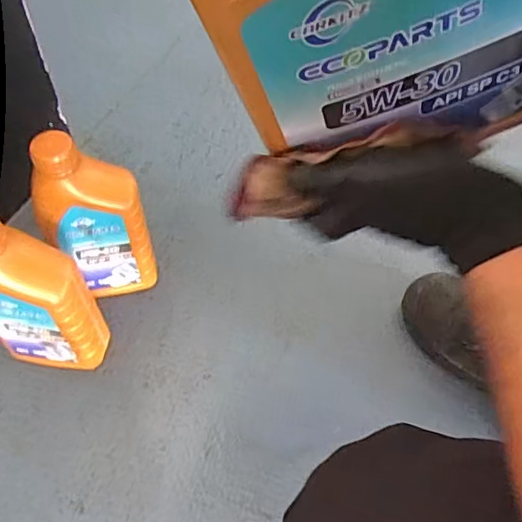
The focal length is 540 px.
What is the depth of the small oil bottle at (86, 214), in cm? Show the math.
Endpoints: (61, 130), (102, 297)
Actual size ≈ 18.9 cm
Apparent size = √((102 - 61)² + (297 - 130)²) = 172 px
Depth = focal length · actual size / apparent size = 540 · 18.9 / 172 = 59.3 cm
